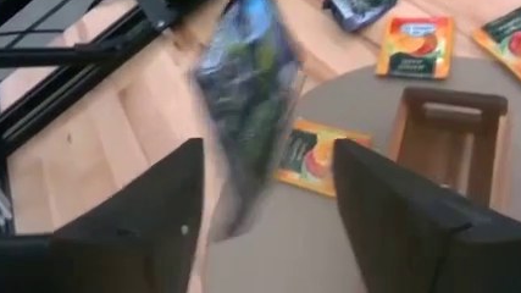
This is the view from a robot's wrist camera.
> Give the depth of the sachet located at (x=245, y=92) relative to the camera.
1) 7.8cm 2) 5.2cm 3) 11.8cm
3
> teleop check: sideways distance from claw to the sachet located at (x=245, y=92)?
left by 0.8cm
> vertical gripper-frame offset to the sachet located at (x=245, y=92)?
up by 1.3cm
